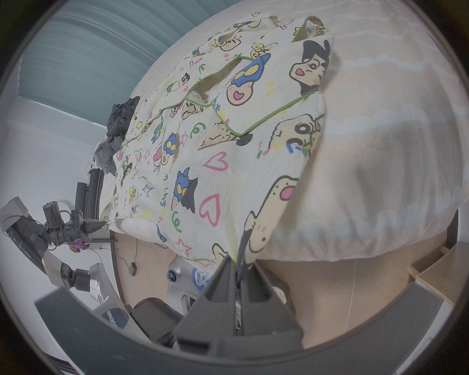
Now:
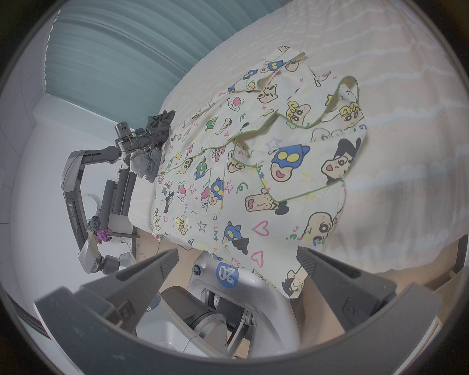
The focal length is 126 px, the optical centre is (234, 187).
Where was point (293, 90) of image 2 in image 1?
[259, 37]
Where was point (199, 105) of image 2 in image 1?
[164, 78]
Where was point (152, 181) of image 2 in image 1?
[114, 166]
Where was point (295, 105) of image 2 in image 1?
[260, 46]
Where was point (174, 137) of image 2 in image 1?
[137, 115]
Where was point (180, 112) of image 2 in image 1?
[146, 92]
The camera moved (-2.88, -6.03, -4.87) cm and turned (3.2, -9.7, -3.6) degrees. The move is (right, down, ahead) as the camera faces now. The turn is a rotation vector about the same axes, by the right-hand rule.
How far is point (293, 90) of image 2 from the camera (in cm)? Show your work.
Same point in image 1: (259, 37)
Lens distortion: too large to triangulate
Estimated depth ~ 17.1 cm
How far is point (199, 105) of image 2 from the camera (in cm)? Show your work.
Same point in image 1: (164, 78)
Lens distortion: too large to triangulate
Estimated depth ~ 42.2 cm
